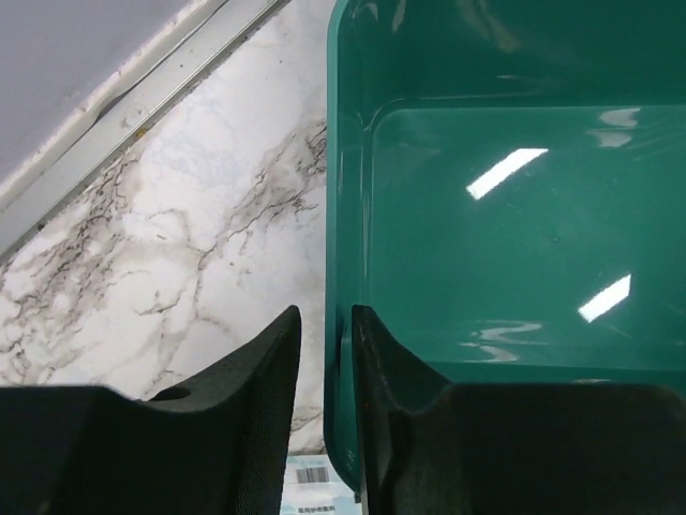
For the spot at (62, 276) versus the spot at (442, 138), closer to the camera is the spot at (442, 138).
The distance from the camera to the spot at (387, 317) is 239 millimeters.
Seen from the camera, the spot at (175, 179) lies at a depth of 252 millimeters.
The vector from the spot at (175, 179) to the spot at (632, 38) has a length of 243 millimeters.
The estimated depth of the spot at (214, 24) from the camera is 246 millimeters.
In camera coordinates, the spot at (632, 38) has a depth of 180 millimeters.
